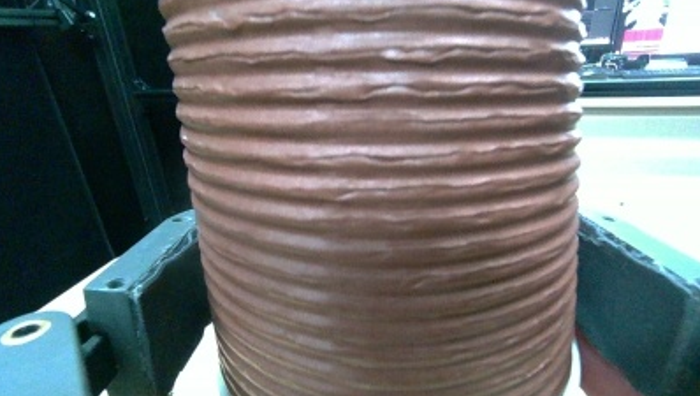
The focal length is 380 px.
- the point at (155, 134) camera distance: 130.9 cm.
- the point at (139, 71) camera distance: 124.6 cm.
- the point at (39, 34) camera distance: 101.8 cm.
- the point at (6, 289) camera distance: 96.9 cm.
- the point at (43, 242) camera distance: 105.4 cm.
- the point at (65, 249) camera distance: 111.2 cm.
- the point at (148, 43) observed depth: 121.1 cm.
